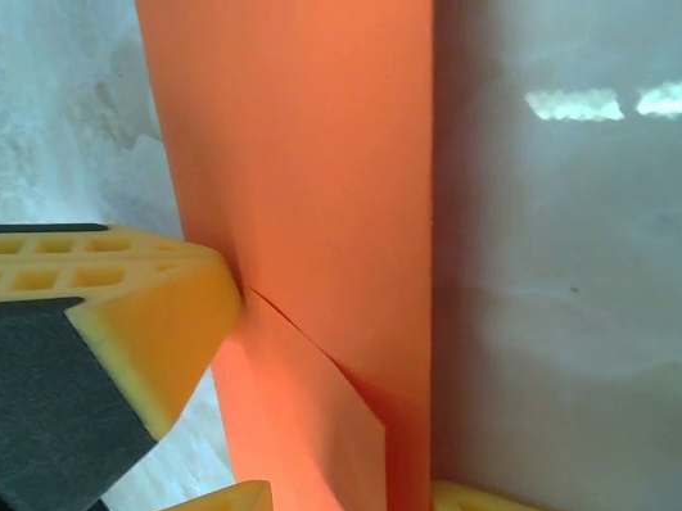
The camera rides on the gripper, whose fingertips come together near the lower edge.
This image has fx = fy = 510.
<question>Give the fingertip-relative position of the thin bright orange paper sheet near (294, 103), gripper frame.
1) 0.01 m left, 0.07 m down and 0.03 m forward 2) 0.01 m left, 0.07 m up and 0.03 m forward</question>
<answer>2</answer>
